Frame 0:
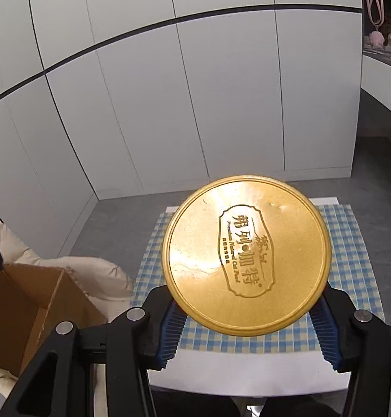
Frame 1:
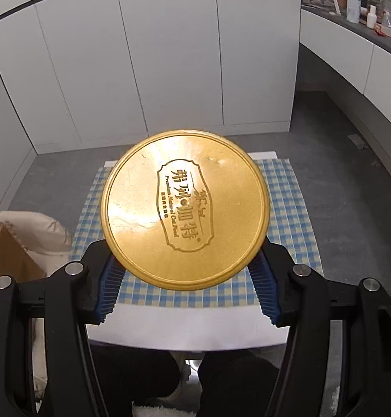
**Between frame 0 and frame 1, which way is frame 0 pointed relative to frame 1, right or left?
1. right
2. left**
2. left

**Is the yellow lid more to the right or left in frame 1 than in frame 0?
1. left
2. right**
1. left

